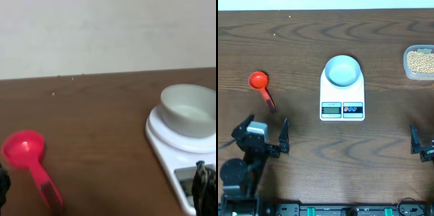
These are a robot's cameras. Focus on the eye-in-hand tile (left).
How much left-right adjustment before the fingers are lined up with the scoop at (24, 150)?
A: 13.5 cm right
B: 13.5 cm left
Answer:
B
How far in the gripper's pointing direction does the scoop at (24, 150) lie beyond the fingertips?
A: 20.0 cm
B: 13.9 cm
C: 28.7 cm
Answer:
A
